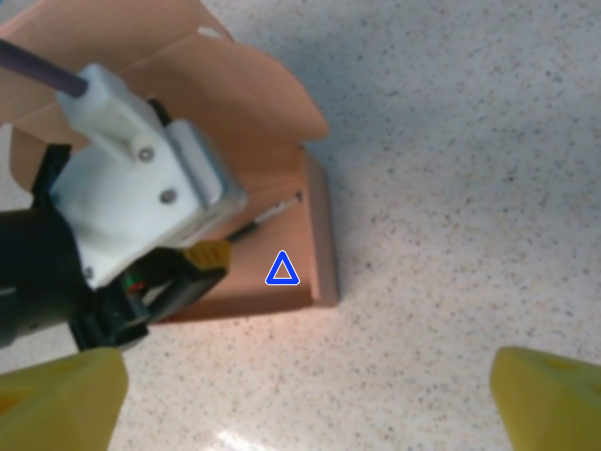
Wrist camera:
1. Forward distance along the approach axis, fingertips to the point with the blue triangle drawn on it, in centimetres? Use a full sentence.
Along the gripper's pointing direction, the point with the blue triangle drawn on it lies ahead of the fingertips by 16.5cm.
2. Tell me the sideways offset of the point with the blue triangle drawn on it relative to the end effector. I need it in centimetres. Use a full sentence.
The left-right offset of the point with the blue triangle drawn on it with respect to the end effector is 1.7cm left.
